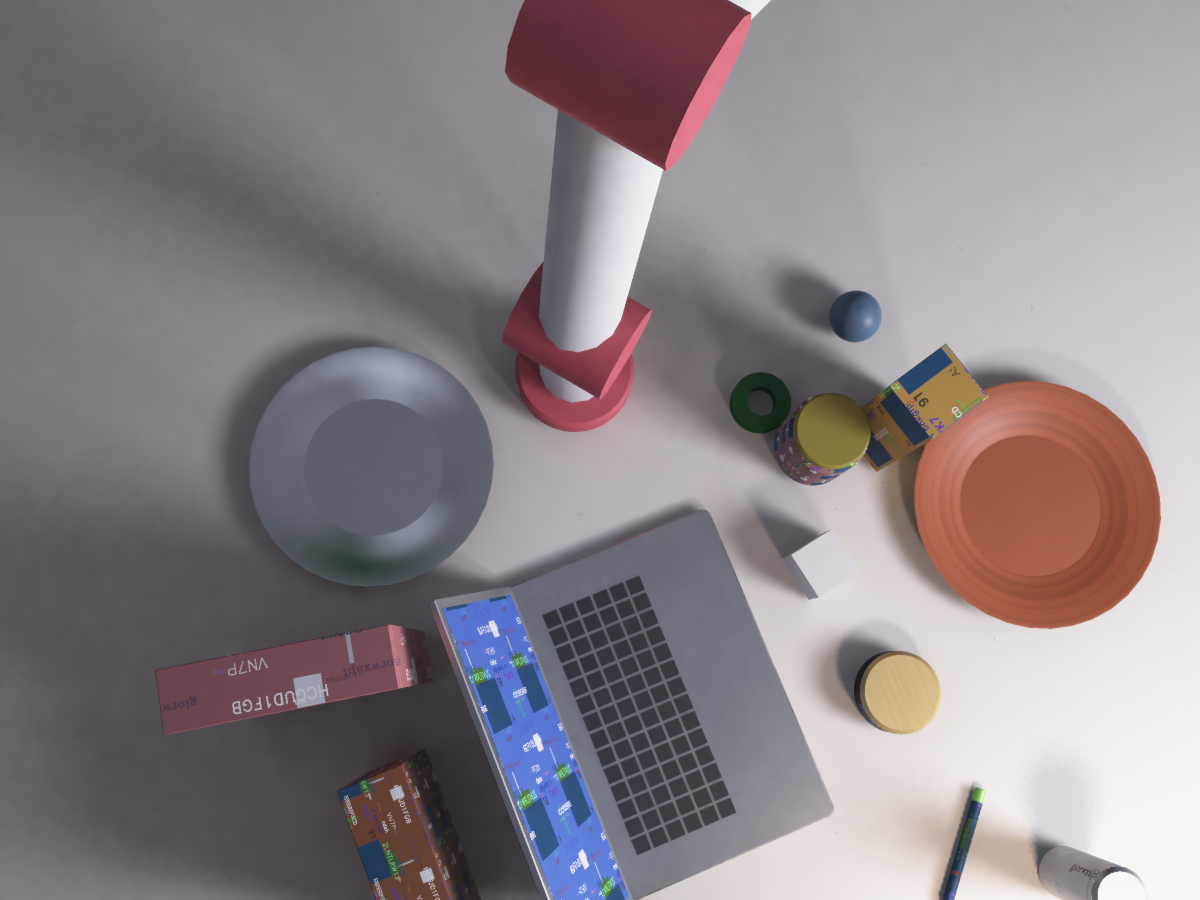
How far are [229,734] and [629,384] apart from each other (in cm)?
55.6

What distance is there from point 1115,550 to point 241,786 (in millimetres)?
961

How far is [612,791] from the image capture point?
124.4 centimetres

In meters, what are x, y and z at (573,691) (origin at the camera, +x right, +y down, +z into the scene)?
(-0.028, 0.252, 1.260)

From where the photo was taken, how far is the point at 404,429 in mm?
1310

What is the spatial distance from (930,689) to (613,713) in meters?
0.330

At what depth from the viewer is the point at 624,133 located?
678mm

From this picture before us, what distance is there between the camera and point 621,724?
4.121 ft

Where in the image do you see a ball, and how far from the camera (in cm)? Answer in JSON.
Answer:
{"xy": [855, 316], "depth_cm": 129.6}

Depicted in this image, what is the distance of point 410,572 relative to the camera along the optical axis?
4.169 ft

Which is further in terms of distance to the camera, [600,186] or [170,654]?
[170,654]

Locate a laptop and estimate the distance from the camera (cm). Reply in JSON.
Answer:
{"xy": [632, 715], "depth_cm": 125.9}

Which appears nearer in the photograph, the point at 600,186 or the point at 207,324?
the point at 600,186

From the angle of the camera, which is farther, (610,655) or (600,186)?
(610,655)

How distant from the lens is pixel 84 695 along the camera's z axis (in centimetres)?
125.5

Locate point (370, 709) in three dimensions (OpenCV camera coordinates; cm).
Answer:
(-24.0, 27.2, 126.3)

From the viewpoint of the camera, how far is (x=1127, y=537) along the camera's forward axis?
1.307 metres

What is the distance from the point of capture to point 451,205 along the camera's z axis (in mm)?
1360

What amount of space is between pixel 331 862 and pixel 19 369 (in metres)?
0.626
